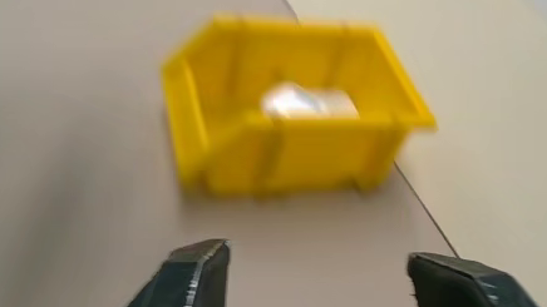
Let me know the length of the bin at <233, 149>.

That's around 18.0 centimeters.

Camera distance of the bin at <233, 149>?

The camera is 30.2 centimeters from the bin at <233, 149>.

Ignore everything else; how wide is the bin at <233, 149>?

I'd say 12.5 centimeters.

